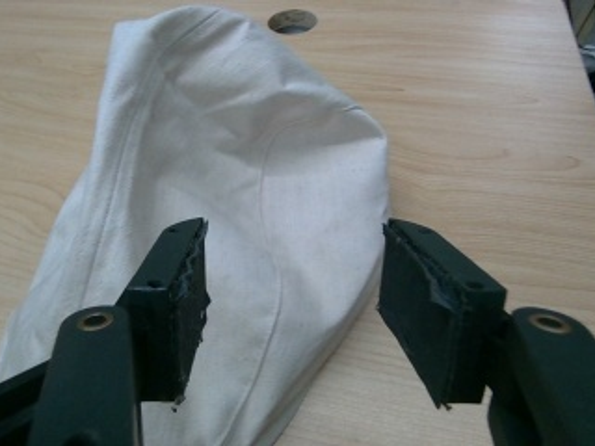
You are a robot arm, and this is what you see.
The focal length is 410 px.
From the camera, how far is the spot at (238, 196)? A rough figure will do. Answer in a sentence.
The range from the camera to the spot at (238, 196) is 231 mm.

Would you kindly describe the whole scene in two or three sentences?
A pale, creased piece of cloth, possibly a bag, lies on a light surface with a wood-grain look. Two dark gripper jaws with worn edges reach in from the left and right, open around part of the cloth. A round hole or inset can be seen in the surface near the top of the photo.

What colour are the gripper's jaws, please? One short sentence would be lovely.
The gripper's jaws are black.

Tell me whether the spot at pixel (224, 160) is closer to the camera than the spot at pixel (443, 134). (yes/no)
yes

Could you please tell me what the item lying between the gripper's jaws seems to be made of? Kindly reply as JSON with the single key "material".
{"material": "fabric"}

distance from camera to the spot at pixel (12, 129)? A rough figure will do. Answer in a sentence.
In this image, the depth of the spot at pixel (12, 129) is roughly 317 mm.

